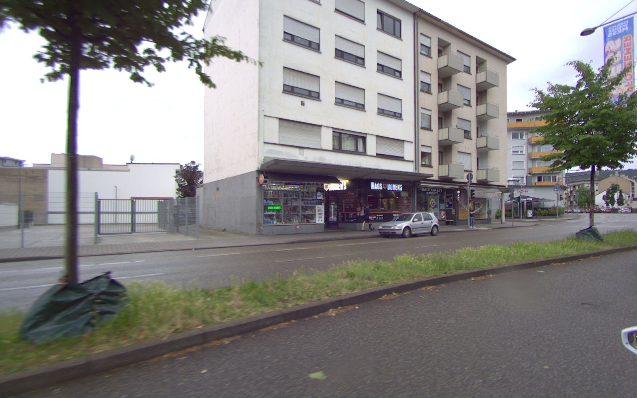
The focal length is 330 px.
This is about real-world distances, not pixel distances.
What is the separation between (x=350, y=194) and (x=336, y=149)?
6.62 metres

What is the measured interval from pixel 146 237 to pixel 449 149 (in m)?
23.8

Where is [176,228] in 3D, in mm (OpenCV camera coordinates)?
(-8994, 1616, 20387)

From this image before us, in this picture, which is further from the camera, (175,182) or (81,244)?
(175,182)

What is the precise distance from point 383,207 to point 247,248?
16330 mm

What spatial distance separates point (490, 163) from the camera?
31.8m

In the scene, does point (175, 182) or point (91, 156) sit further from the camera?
point (91, 156)

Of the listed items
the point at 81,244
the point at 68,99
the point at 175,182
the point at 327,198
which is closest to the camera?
the point at 68,99

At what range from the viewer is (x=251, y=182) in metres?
18.3

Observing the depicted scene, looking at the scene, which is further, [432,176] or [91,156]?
[91,156]

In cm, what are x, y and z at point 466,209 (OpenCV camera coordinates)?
(1200, 63, 2684)

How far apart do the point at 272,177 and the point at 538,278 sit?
529 inches

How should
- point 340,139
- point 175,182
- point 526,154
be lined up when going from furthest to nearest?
1. point 526,154
2. point 175,182
3. point 340,139

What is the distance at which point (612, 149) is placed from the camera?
11.3 metres

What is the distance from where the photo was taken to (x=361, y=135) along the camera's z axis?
74.6 ft

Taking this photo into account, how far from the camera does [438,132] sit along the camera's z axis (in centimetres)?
2669

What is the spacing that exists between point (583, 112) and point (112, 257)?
673 inches

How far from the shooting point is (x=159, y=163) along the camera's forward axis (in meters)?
56.8

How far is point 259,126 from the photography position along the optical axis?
17.9 m

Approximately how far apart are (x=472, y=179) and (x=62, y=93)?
31.4m

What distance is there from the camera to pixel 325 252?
10.3 m

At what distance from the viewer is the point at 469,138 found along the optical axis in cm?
2974

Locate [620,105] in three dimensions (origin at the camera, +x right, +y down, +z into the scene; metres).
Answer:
(10.08, -3.10, 10.99)
